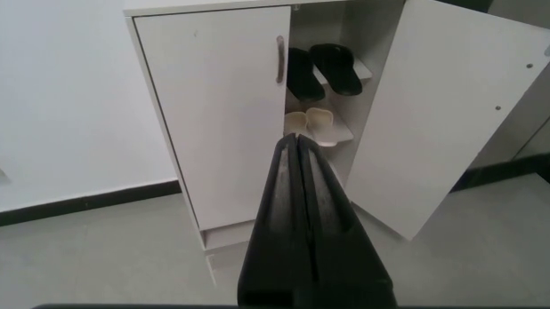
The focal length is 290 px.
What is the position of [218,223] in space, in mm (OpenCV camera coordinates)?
(-167, 204, 862)

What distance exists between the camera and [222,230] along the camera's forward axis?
100.7 centimetres

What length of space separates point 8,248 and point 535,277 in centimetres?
180.7

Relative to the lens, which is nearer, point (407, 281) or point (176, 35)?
point (176, 35)

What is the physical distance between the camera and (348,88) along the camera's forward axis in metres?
0.659

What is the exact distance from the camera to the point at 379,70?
2.271 ft

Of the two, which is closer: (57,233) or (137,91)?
(137,91)

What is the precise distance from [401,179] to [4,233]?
132.0 centimetres

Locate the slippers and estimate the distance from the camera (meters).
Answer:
[323,68], 0.720 meters

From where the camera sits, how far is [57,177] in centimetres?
94.6

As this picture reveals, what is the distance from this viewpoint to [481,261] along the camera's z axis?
102.8 cm

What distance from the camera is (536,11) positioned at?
0.645 m

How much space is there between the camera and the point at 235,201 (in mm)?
810

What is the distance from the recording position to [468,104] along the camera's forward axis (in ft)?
1.872

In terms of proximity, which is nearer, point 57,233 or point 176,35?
point 176,35

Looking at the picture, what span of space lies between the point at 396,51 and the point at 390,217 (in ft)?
1.598

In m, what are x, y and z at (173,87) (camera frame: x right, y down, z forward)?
(-0.179, -0.118, 0.511)

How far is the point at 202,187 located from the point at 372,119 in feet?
1.514
